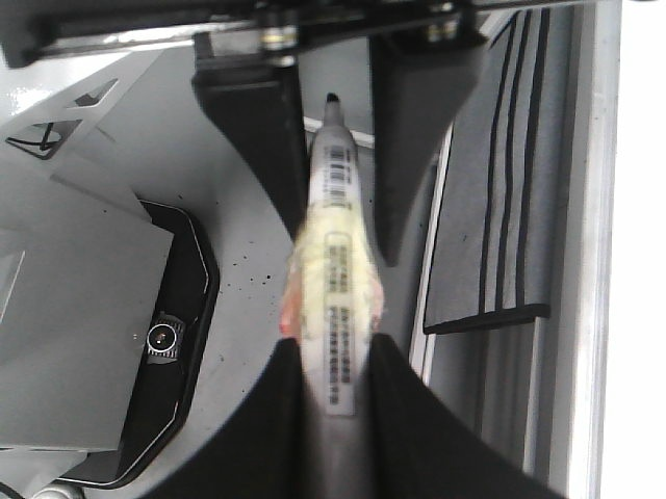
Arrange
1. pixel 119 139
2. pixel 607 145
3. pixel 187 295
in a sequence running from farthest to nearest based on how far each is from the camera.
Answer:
1. pixel 119 139
2. pixel 187 295
3. pixel 607 145

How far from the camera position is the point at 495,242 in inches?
21.55

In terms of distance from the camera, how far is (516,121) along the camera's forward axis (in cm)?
56.4

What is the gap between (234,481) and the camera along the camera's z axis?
0.064 metres

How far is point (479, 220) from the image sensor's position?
0.606 meters

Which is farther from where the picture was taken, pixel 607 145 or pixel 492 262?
pixel 492 262

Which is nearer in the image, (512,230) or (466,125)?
(512,230)

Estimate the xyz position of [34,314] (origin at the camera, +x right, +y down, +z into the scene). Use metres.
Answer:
(-0.338, 0.085, 0.575)

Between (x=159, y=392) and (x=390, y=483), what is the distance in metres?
0.928

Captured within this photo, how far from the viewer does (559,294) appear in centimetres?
43.9

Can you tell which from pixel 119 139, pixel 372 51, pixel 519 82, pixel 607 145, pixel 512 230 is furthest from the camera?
pixel 119 139

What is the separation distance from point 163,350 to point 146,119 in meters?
0.569

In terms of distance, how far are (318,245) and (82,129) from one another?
0.493 meters

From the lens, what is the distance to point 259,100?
0.118 metres

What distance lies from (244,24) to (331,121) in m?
0.043

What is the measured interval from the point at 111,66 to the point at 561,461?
44.4 centimetres

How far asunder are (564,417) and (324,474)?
0.295 meters

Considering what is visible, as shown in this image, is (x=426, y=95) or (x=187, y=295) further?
(x=187, y=295)

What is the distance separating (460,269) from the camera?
628mm

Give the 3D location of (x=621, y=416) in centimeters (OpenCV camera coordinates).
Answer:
(16.8, 10.5, 30.4)

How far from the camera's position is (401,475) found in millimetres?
70

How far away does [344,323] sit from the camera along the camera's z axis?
10.5cm

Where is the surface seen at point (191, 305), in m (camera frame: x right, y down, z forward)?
(-0.276, 0.127, 0.972)
